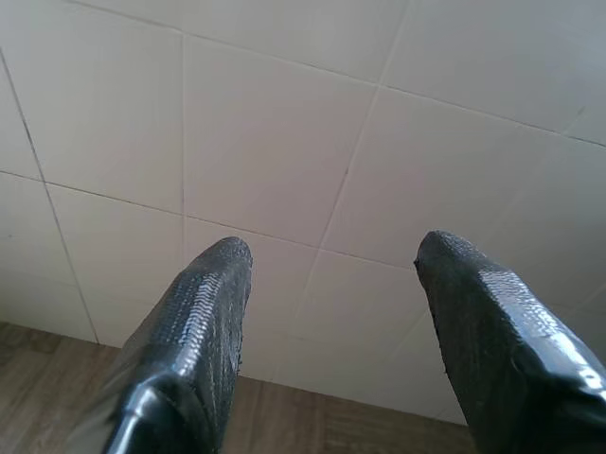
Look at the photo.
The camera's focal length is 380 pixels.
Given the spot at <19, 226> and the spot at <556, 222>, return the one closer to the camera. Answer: The spot at <556, 222> is nearer the lens.
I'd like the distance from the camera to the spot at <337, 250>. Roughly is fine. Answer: Its depth is about 521 millimetres.
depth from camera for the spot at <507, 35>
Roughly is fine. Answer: About 320 millimetres.
